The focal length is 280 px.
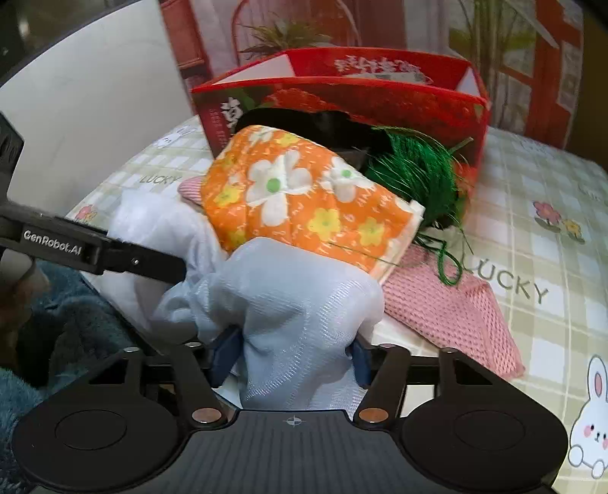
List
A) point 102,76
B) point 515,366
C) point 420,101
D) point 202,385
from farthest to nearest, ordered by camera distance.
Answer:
point 102,76 → point 420,101 → point 515,366 → point 202,385

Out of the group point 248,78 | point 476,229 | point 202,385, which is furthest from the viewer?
point 248,78

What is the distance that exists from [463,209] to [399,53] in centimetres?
27.9

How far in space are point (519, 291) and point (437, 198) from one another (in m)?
0.115

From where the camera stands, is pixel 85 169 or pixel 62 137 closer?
pixel 62 137

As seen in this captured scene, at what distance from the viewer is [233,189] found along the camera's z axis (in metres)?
0.226

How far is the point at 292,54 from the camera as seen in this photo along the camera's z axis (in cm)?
39.7

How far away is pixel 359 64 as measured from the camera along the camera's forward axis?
0.359 m

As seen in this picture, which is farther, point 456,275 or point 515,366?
point 456,275

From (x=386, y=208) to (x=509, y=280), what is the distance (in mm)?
141

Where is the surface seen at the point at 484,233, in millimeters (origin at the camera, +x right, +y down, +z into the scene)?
(196, -31, 233)

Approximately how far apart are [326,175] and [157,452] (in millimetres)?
188

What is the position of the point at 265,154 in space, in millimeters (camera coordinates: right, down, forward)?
(-20, -89, 219)

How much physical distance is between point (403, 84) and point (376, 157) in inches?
2.62

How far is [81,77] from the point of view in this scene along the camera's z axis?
733 mm

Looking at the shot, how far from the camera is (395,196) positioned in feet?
0.592

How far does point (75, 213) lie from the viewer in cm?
42.6

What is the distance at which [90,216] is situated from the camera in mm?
403

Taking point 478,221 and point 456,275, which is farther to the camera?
point 478,221

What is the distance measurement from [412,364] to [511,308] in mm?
174

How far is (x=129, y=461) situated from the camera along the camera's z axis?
37 mm

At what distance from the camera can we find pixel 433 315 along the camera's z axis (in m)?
0.181

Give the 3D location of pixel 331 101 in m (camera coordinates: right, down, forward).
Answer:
(0.038, -0.144, 0.218)
